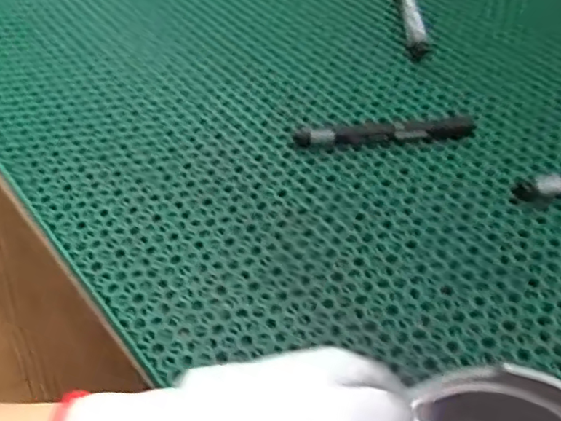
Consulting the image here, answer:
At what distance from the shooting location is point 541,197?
1.590ft

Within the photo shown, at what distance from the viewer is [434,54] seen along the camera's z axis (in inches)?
23.02

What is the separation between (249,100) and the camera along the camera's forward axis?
1.739 ft

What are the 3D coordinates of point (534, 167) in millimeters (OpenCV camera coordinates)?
(193, -31, 505)

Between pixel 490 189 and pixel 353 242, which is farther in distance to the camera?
pixel 490 189

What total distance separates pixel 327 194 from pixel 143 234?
0.149m

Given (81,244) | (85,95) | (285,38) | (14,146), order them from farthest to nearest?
(285,38)
(85,95)
(14,146)
(81,244)

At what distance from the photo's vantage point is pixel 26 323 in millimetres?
858

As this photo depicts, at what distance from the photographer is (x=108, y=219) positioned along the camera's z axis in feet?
1.422

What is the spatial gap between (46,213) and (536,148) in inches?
15.76

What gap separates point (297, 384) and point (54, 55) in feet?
1.506

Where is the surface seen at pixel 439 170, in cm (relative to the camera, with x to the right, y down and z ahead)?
(12.3, -3.1, 49.8)

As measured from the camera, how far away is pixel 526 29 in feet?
2.008

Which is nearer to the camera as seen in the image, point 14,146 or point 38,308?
point 14,146

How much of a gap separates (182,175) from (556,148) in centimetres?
30.2

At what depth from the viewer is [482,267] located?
0.442m

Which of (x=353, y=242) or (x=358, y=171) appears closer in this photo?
(x=353, y=242)

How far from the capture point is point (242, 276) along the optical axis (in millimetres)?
416

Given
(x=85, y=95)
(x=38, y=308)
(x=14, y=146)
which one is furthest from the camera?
(x=38, y=308)

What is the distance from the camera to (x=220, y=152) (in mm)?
488

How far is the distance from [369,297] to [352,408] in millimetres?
210

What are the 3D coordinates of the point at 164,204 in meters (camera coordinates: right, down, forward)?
(-0.094, -0.005, 0.450)

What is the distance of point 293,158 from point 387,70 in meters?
0.143
